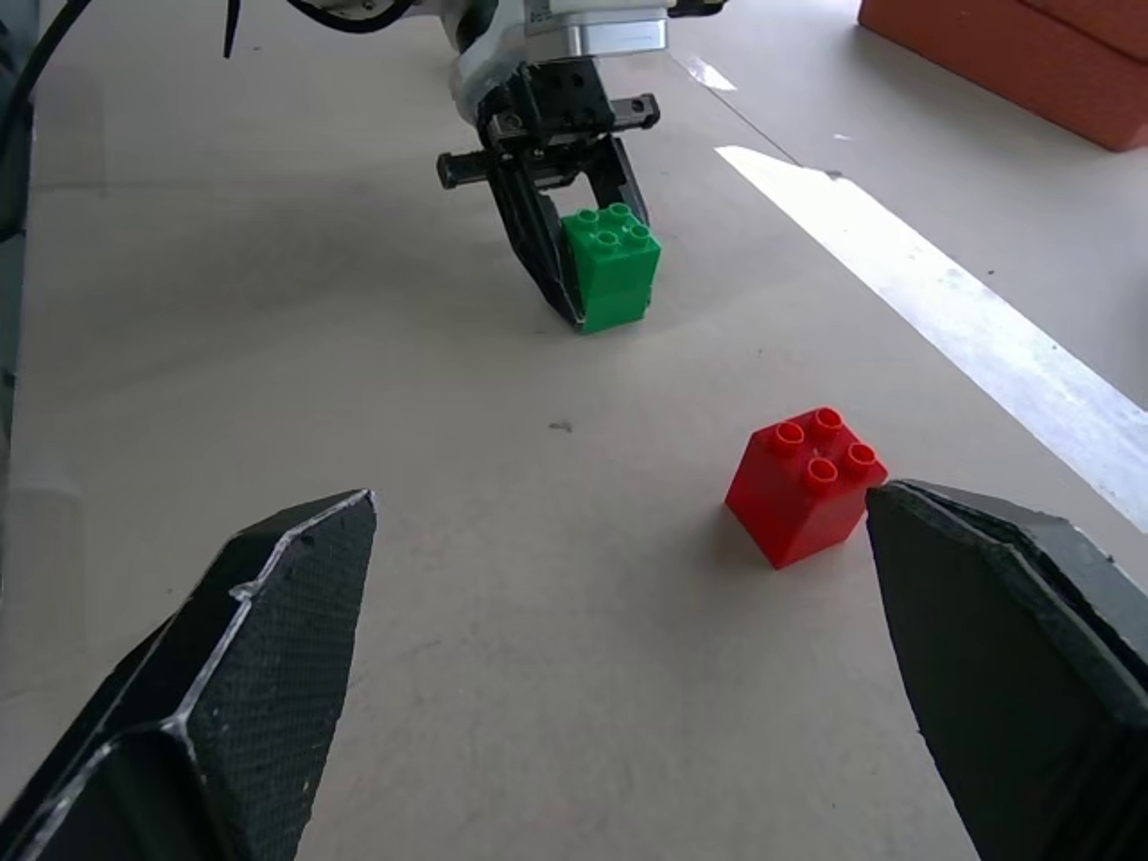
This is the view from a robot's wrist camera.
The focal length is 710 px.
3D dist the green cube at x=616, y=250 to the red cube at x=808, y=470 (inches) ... 4.6
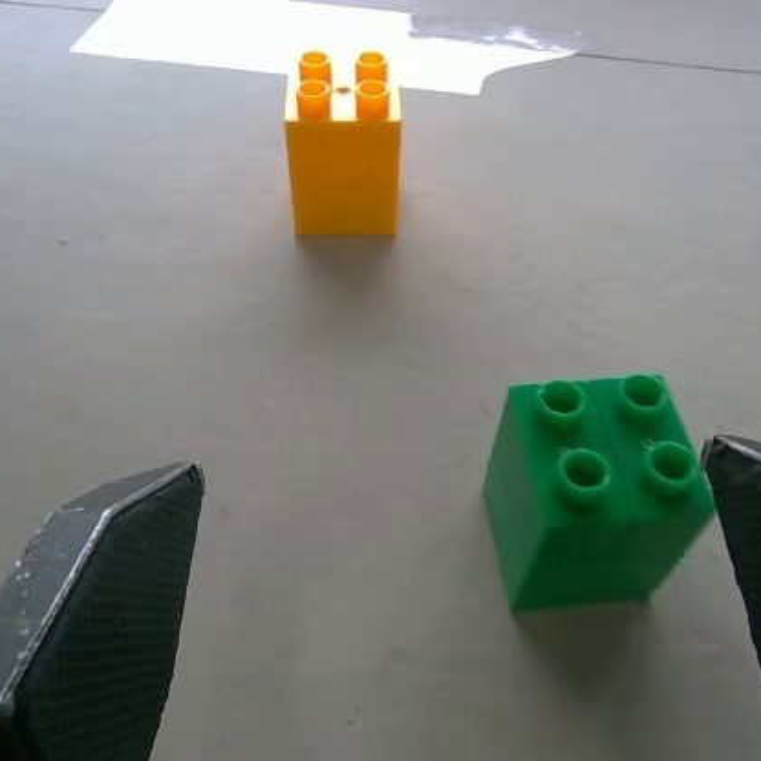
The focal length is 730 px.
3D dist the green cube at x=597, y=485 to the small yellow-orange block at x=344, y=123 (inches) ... 4.6
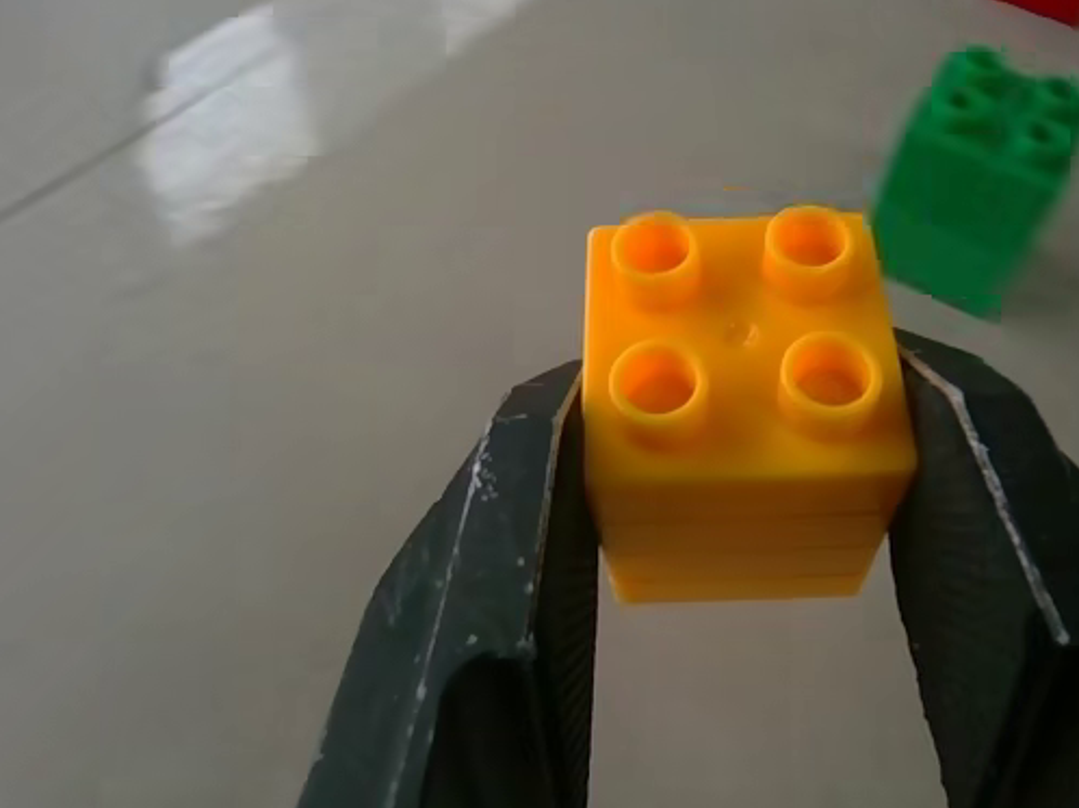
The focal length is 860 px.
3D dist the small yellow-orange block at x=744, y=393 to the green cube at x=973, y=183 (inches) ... 3.7
